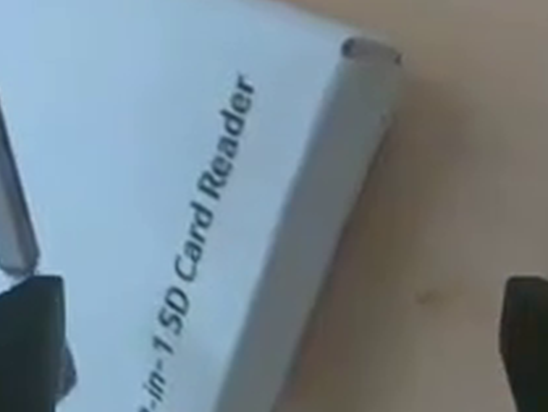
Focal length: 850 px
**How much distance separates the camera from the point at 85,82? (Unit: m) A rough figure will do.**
about 0.13 metres

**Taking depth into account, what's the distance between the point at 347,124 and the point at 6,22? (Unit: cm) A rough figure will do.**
about 7 centimetres

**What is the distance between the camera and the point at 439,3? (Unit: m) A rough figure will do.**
about 0.13 metres

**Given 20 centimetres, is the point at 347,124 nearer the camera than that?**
yes

